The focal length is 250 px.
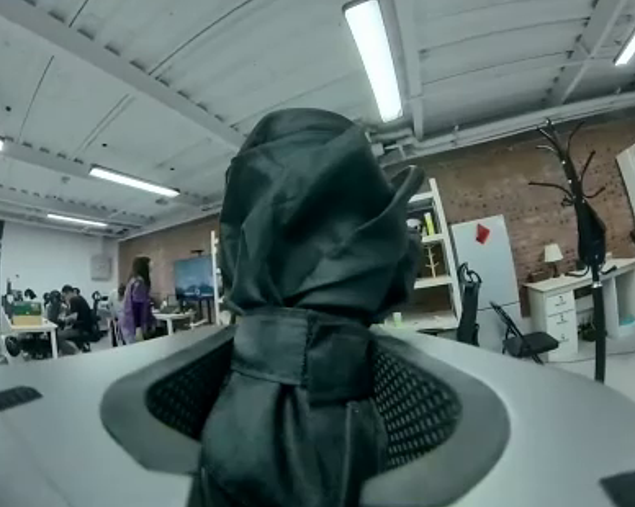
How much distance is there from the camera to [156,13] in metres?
0.97

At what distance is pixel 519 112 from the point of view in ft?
8.25

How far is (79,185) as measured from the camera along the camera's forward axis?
3.10m

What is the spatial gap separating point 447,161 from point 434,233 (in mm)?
1158

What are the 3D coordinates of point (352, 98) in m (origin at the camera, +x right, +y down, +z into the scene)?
(0.381, -1.576, 2.219)

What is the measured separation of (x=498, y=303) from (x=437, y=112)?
7.427ft

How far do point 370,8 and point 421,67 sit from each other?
4.054 feet

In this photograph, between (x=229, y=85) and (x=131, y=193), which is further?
(x=131, y=193)

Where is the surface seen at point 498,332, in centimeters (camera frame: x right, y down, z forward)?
(173.3, 82.3, 212.3)

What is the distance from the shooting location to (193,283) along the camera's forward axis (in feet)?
12.91

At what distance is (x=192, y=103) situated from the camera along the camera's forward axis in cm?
193.2

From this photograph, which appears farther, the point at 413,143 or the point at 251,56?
the point at 413,143

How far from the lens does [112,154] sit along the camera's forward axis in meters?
2.47

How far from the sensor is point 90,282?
4.37 meters

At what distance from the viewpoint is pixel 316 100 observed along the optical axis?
7.219ft

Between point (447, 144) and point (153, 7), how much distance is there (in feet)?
10.48

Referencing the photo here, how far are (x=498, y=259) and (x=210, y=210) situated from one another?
4.32 m

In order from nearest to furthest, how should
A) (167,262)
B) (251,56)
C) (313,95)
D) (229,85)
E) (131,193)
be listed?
(251,56)
(229,85)
(313,95)
(131,193)
(167,262)

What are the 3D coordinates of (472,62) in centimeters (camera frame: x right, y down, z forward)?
(154.3, -176.4, 173.4)

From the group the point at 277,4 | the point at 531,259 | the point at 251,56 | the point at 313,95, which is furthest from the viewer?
the point at 531,259

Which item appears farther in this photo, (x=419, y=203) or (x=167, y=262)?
(x=167, y=262)

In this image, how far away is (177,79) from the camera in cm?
162.0

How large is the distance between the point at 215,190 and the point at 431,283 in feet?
12.29
